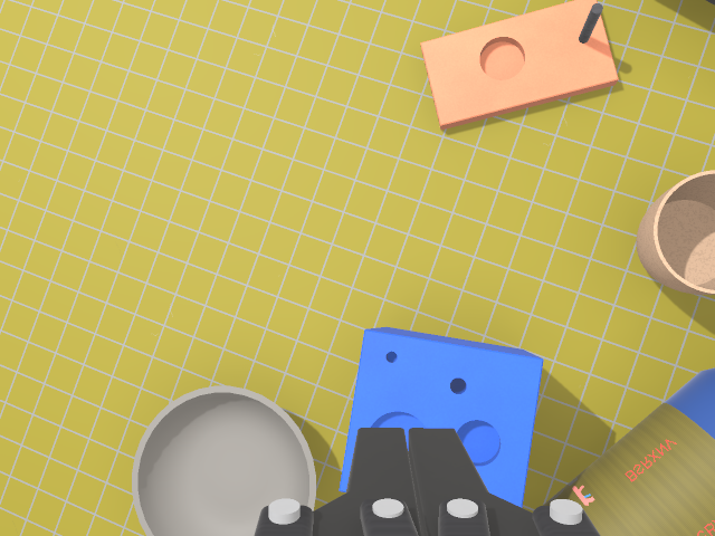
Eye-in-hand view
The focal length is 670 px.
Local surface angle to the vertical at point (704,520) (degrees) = 82
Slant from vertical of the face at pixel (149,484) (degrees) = 27
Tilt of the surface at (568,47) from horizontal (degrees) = 0
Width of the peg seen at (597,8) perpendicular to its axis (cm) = 0.5
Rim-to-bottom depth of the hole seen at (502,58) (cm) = 0.6
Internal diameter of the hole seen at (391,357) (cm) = 0.4
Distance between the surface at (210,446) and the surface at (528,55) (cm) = 24.0
